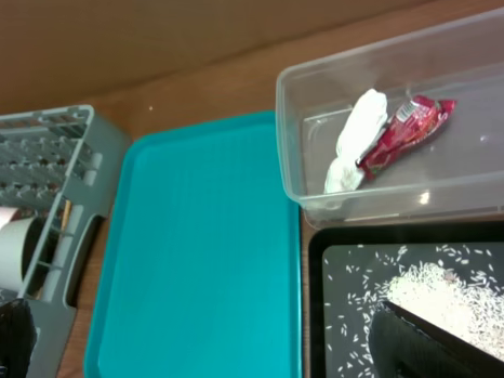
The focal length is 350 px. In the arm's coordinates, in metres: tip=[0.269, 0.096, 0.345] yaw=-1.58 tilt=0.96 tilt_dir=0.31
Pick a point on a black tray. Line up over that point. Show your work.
Black tray: at (486, 235)
Spot straight below the gripper: (332, 356)
Error right in the picture ~ 0.170 m
Error up in the picture ~ 0.112 m
Picture right, in the arm's axes = (cos(yaw), sin(yaw)) = (cos(-1.58), sin(-1.58)) = (-0.009, -1.000)
Picture up, in the arm's axes = (-sin(yaw), cos(yaw)) = (1.000, -0.009)
Move = error right * picture right + error up * picture up = 0.170 * (-0.009, -1.000) + 0.112 * (1.000, -0.009) = (0.110, -0.171) m
New position = tip + move = (0.269, 0.096) + (0.110, -0.171) = (0.379, -0.075) m
Length of the move = sqrt(0.110**2 + (-0.171)**2) = 0.203 m
Already lined up (within 0.02 m)? 0.203 >= 0.02, so no
